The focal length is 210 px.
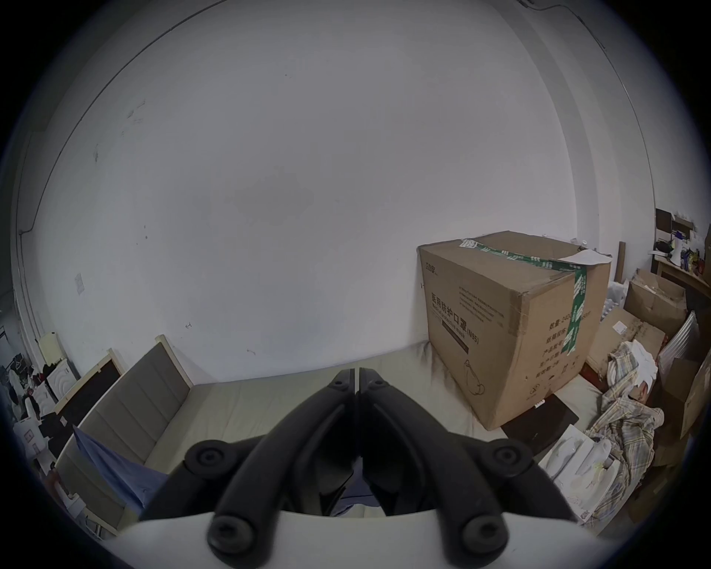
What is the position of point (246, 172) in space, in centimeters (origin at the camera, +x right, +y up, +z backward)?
(-46.5, 48.0, -73.4)

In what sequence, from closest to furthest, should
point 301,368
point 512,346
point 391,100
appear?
point 512,346 < point 391,100 < point 301,368

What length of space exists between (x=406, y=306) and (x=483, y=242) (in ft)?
1.53

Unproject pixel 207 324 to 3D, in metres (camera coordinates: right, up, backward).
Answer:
(-0.782, -0.208, -0.919)

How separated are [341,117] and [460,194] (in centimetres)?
62.7

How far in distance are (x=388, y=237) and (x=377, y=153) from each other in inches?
14.30

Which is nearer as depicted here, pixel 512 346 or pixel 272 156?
pixel 512 346

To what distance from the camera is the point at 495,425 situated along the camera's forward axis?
18.54 inches

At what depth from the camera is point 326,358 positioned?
102.6cm

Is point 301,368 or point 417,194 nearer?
point 417,194

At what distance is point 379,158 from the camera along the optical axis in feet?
2.52

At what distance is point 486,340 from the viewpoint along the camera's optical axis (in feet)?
1.61

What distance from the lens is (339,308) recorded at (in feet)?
3.13

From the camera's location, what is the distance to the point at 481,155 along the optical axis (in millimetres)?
775

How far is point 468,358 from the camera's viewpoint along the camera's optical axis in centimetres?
61.5

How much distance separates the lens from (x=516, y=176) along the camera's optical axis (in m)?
0.81

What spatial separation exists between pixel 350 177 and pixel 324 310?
0.59m

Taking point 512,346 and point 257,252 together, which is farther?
point 257,252

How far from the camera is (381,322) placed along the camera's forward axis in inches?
39.21

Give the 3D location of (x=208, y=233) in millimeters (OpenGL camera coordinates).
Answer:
(-671, 234, -792)

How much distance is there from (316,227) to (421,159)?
0.54 metres

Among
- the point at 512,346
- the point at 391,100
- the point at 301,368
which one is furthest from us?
the point at 301,368

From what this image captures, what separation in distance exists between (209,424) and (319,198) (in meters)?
1.15
